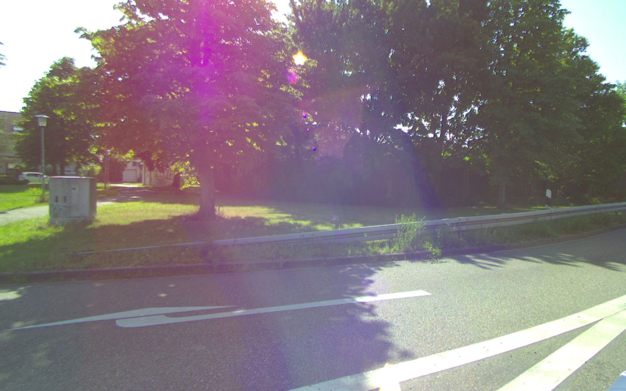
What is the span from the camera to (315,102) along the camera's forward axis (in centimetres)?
2122

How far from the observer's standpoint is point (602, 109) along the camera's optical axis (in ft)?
74.1

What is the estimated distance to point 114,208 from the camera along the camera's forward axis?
50.0ft

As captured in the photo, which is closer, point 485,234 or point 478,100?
point 485,234

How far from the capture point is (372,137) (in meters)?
18.9

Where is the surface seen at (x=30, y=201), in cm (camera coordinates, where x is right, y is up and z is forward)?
(-1286, -25, 1803)

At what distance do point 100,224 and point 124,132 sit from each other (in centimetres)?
248

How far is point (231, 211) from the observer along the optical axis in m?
15.1

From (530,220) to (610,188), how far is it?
21.4 meters

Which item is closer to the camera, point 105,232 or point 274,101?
point 105,232

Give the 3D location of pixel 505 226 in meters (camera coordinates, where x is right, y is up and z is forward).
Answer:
(5.26, -0.82, 10.43)

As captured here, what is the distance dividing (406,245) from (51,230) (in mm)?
8474

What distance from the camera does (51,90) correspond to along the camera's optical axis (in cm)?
985

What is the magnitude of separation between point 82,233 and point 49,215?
288 cm

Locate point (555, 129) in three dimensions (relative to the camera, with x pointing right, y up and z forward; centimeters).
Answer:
(1137, 296, 1773)

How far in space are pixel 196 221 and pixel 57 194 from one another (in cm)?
393

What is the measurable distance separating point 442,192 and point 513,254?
14.3 meters

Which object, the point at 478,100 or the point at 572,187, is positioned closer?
the point at 478,100

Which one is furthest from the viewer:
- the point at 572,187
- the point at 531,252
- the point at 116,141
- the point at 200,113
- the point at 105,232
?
the point at 572,187

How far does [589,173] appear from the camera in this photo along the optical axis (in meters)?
26.4

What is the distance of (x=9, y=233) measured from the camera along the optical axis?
9.19 meters

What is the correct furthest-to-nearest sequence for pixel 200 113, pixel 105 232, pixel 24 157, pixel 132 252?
1. pixel 24 157
2. pixel 200 113
3. pixel 105 232
4. pixel 132 252

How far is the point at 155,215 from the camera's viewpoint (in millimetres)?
12930
